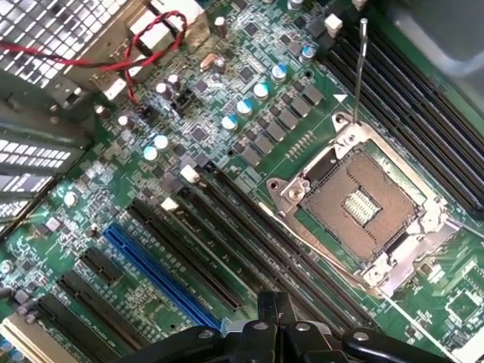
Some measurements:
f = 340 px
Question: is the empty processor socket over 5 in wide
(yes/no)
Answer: No

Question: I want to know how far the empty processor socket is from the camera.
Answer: 8.2 in or so.

